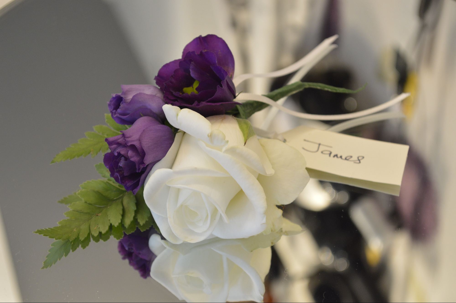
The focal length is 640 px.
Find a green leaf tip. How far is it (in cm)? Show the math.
Position in the image: (96, 218)
Edges: (36, 233), (142, 197)
Size in the image = √((142 − 36)² + (233 − 197)²) = 112 px
Physical size ≈ 3.5 cm
Depth = focal length × physical size / size in the image = 640 × 3.5 / 112 = 20.0 cm
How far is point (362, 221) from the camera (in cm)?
21.6
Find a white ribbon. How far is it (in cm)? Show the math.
Position in the image: (320, 117)
Edges: (234, 99), (406, 97)
Size in the image = √((406 − 234)² + (99 − 97)²) = 172 px
Physical size ≈ 6.8 cm
Depth = focal length × physical size / size in the image = 640 × 6.8 / 172 = 25.3 cm
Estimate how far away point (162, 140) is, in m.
0.196
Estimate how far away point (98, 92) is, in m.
0.270
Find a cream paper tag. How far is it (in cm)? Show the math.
Position in the image: (350, 159)
Edges: (281, 133), (402, 174)
Size in the image = √((402 − 281)² + (174 − 133)²) = 128 px
Physical size ≈ 4.8 cm
Depth = focal length × physical size / size in the image = 640 × 4.8 / 128 = 24.0 cm
